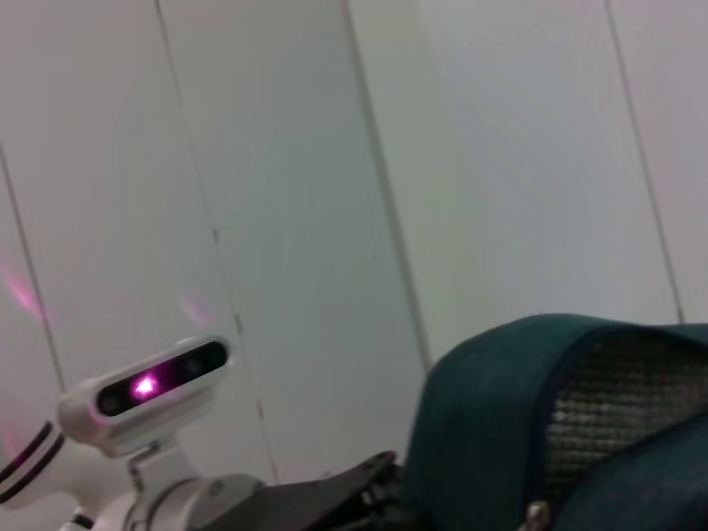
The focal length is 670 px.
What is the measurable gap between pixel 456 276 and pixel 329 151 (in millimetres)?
409

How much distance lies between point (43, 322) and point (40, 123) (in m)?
0.39

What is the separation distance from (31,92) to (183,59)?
29.5 centimetres

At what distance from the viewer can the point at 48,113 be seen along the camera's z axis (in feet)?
4.32

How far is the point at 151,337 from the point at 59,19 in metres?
0.65

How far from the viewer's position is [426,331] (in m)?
1.46

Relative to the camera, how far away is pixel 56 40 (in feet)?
4.29

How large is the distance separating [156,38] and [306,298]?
23.62 inches

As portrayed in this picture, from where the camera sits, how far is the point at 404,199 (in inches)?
51.94

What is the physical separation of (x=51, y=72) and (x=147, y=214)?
0.32 metres

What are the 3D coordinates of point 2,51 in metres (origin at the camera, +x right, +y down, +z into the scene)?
(-0.688, -0.415, 1.295)

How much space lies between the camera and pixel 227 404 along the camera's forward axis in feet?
4.68

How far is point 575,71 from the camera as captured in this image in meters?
0.70

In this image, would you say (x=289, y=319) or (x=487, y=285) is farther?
(x=289, y=319)

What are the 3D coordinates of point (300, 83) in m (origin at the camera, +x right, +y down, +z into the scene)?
(-0.125, -0.378, 1.379)

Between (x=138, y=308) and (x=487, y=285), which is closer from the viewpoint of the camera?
(x=487, y=285)

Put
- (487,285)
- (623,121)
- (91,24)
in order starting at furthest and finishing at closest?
1. (91,24)
2. (487,285)
3. (623,121)

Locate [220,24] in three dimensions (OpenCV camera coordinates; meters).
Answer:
(-0.282, -0.487, 1.352)

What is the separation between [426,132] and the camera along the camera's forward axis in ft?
3.81

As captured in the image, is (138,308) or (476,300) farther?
(138,308)

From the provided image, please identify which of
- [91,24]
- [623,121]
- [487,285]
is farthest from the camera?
[91,24]

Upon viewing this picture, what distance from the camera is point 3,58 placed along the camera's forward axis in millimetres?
1296

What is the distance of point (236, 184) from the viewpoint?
1.38m
